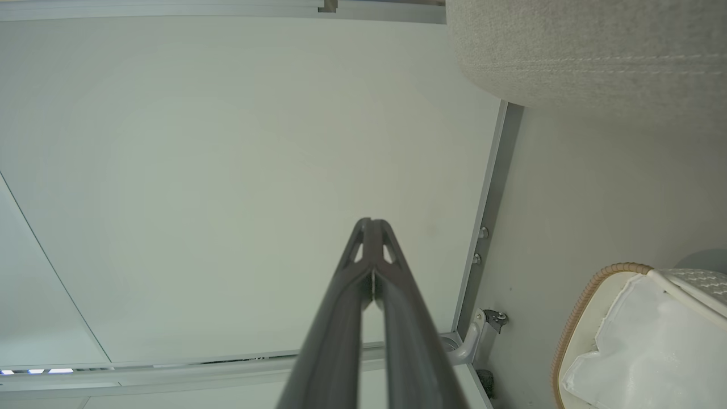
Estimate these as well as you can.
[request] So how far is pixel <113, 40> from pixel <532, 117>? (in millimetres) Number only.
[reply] 918
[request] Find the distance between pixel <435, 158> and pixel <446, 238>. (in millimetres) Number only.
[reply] 250
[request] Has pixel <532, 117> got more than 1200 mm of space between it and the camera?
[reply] no
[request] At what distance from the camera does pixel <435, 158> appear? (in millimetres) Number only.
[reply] 701
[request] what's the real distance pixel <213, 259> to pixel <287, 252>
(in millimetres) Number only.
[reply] 202
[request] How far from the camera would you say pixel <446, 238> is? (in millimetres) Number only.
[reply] 812
